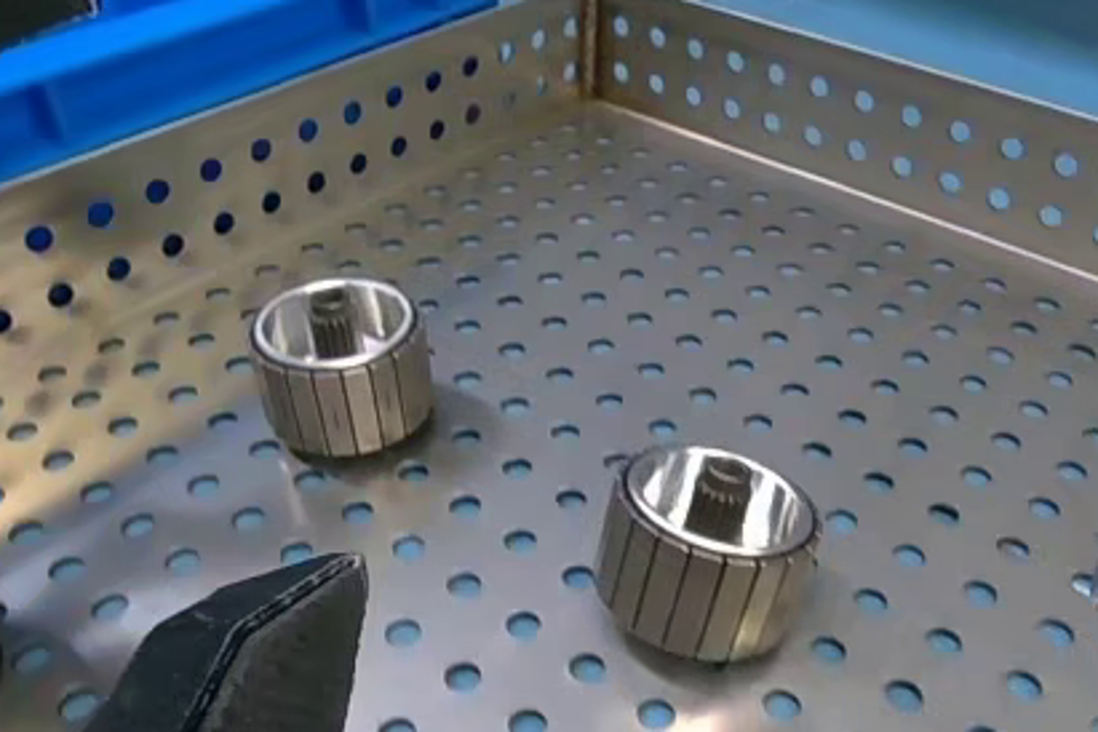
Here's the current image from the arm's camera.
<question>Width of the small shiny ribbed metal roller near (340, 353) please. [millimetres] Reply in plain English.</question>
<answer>It measures about 34 millimeters.</answer>
